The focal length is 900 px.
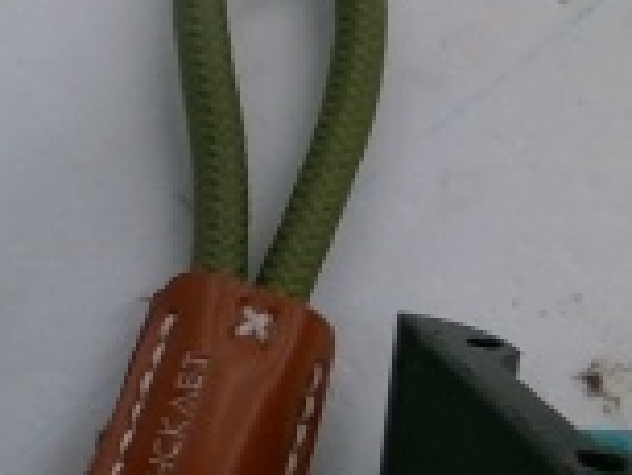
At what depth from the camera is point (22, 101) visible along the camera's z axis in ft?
0.415

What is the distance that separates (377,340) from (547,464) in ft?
0.173

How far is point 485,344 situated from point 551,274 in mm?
40

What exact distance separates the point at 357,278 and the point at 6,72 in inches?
2.30

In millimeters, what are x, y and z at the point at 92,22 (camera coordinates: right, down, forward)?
(-33, -32, 133)

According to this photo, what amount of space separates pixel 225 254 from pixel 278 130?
0.026 m

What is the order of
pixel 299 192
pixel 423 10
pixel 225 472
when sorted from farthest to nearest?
pixel 423 10 → pixel 299 192 → pixel 225 472

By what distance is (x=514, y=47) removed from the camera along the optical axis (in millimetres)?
145

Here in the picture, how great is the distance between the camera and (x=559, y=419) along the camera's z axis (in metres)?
0.080

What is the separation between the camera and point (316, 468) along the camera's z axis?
116mm

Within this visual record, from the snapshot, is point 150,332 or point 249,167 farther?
point 249,167

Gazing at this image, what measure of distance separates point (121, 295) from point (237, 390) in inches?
0.98

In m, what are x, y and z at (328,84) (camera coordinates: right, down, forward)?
(0.001, -0.021, 0.130)

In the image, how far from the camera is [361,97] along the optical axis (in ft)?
0.419

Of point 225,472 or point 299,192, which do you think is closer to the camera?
point 225,472

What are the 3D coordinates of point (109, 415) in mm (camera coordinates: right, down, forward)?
(-24, 21, 103)

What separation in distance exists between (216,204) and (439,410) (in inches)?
1.70

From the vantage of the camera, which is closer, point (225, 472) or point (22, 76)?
point (225, 472)

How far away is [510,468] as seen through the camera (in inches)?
3.03

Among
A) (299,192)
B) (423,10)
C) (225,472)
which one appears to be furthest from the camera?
(423,10)

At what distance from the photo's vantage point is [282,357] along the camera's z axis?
107 millimetres

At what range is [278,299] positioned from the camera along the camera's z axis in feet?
0.360

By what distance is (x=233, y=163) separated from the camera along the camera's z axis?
12.0 centimetres
